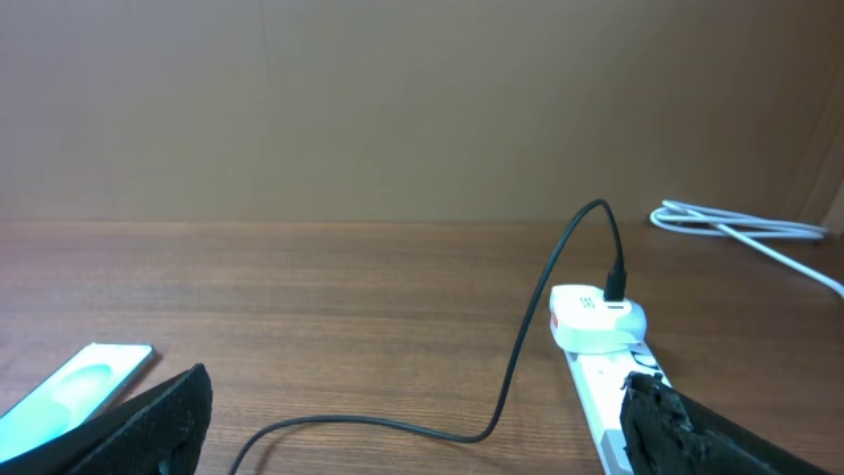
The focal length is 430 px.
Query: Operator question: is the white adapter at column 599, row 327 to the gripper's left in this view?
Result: no
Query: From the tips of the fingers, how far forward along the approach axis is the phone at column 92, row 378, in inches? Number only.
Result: 7.6
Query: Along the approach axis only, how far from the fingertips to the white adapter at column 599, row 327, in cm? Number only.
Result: 19.9
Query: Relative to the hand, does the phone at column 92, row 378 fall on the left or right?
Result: left
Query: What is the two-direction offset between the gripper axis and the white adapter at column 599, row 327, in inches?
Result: 5.5 right, then 5.1 down
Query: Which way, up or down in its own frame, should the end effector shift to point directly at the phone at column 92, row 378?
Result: down
